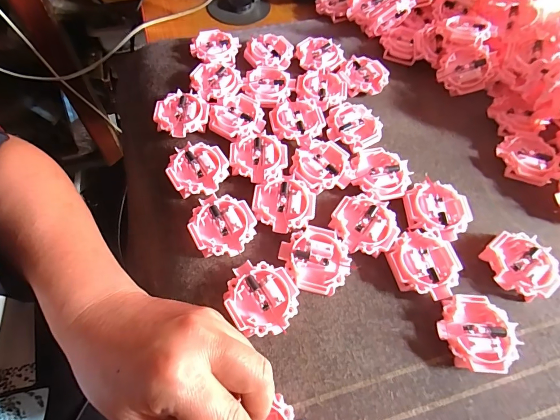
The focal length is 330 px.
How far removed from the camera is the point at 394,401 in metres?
0.237

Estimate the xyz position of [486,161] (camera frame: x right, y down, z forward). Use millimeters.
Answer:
(201, -48, 347)

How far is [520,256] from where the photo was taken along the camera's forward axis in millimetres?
290

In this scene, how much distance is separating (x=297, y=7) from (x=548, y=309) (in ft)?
1.422

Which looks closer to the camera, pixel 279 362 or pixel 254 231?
pixel 279 362

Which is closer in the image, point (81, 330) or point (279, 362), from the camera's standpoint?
point (81, 330)

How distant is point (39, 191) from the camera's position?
24.4 centimetres

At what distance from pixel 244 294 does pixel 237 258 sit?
0.032 meters

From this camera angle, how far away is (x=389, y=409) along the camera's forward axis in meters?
0.234

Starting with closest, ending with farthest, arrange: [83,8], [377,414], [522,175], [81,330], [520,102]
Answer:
[81,330], [377,414], [522,175], [520,102], [83,8]

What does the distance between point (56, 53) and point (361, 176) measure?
58.4cm

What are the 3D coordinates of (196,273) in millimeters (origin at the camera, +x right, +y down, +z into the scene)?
(-68, 51, 259)

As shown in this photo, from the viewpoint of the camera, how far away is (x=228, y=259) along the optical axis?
266 mm

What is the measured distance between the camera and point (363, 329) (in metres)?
0.256

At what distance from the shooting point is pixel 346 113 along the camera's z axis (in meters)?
0.337

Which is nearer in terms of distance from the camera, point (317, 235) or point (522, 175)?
point (317, 235)

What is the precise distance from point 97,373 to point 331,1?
47.4 centimetres

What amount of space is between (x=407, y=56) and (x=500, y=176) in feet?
0.561

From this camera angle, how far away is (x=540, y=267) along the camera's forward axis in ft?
0.928

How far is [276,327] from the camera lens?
0.788 feet

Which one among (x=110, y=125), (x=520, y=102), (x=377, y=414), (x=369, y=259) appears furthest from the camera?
(x=110, y=125)

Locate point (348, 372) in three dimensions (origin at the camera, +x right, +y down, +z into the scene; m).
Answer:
(0.047, 0.116, 0.241)
